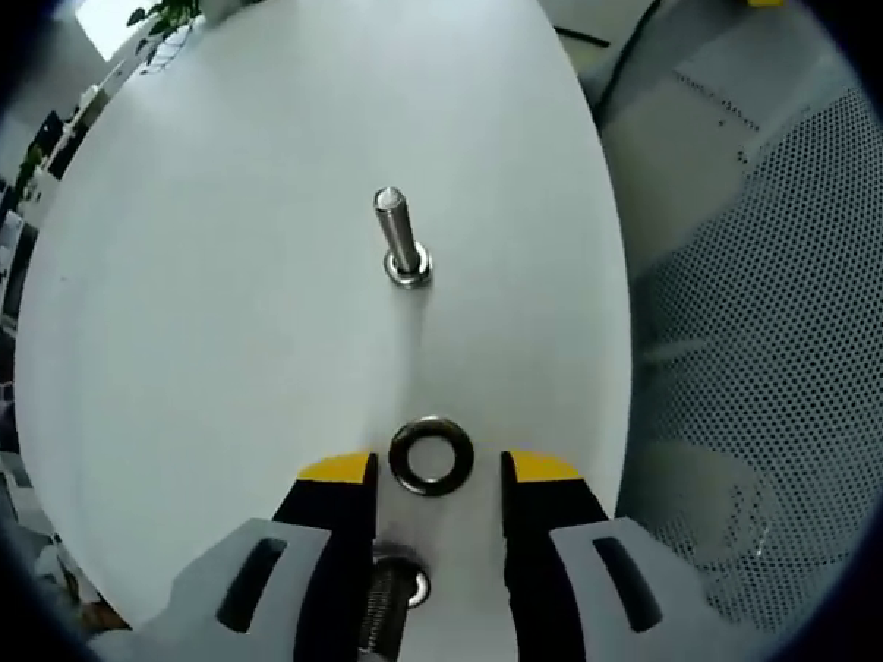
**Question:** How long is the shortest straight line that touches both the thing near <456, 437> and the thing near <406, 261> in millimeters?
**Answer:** 57

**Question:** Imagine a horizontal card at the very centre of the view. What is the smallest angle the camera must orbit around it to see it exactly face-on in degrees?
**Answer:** 10

